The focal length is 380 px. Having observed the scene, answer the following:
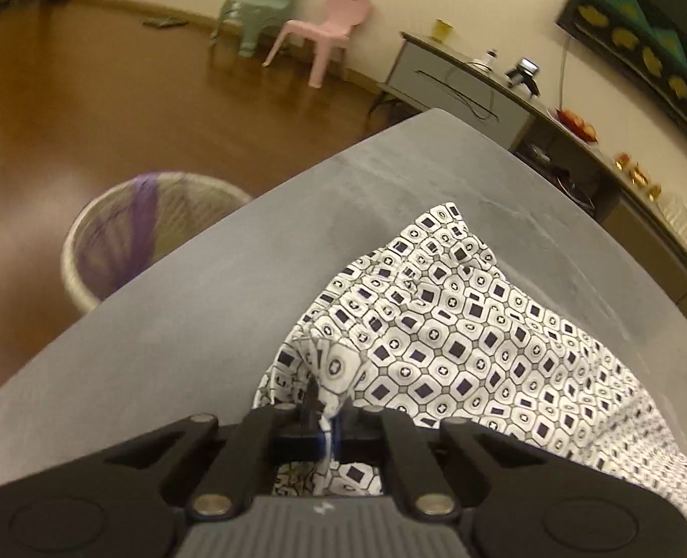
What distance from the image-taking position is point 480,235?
323 millimetres

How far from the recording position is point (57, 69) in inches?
48.82

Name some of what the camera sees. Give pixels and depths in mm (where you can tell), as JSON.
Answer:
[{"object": "pink chair", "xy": [327, 30], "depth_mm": 1595}, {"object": "wicker basket", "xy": [86, 246], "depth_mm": 395}, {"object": "green chair", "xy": [262, 9], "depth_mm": 1567}, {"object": "low cabinet", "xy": [464, 96], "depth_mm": 1357}, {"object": "patterned garment", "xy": [464, 327]}, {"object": "grey bed", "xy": [202, 317], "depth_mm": 174}]

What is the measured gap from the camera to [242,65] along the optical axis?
1662 millimetres

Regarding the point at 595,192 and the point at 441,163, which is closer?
the point at 441,163

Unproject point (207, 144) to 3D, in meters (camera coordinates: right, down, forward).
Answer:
(-0.435, -0.444, 1.121)

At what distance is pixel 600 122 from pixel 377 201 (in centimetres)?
171.3

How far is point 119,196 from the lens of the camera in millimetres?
440

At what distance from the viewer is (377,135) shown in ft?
1.254

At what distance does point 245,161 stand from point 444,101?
0.861 meters

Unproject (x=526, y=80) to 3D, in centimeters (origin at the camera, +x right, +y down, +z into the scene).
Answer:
(76.1, -83.3, 128.3)

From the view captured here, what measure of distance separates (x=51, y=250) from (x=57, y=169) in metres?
0.341

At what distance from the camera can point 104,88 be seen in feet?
3.933

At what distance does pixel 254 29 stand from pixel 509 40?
1.260m

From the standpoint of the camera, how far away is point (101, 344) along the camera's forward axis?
0.144 meters

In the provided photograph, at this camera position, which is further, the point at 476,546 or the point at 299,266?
the point at 299,266

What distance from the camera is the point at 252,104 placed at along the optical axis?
139.0 centimetres

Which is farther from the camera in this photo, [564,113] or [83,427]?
[564,113]
